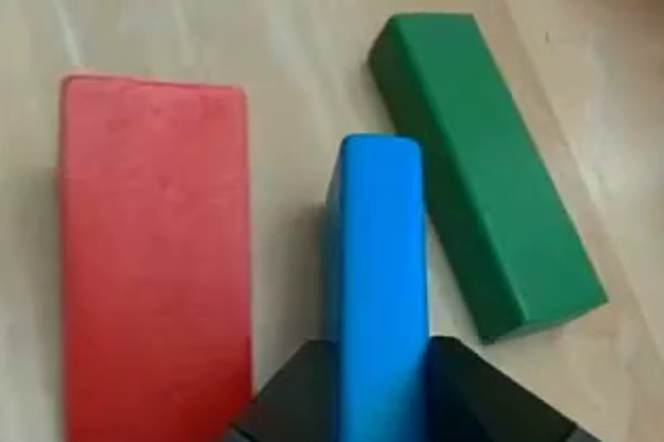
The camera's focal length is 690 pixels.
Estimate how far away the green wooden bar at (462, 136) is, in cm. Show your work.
True size ≈ 7.4 cm
Edge pixels: (408, 16), (548, 326)
Size in pixels = √((548 − 408)² + (326 − 16)²) = 340 px
Distance = focal length × true size / size in pixels = 690 × 7.4 / 340 = 15.0 cm
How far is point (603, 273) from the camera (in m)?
0.161
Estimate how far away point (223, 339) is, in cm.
10.6
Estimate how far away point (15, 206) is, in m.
0.118
